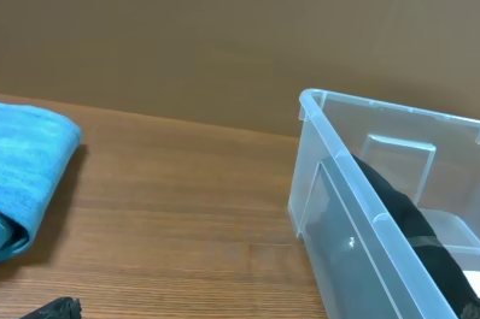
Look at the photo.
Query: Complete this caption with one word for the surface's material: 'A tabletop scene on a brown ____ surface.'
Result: Wood
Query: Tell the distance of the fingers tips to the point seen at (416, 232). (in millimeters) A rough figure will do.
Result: 266
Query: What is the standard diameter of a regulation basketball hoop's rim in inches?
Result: 18 inches
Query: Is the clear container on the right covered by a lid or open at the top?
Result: It is open at the top.
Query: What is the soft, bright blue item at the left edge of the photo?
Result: It looks like a folded blue cloth or towel.
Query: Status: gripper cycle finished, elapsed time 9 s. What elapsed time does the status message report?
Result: 9 s
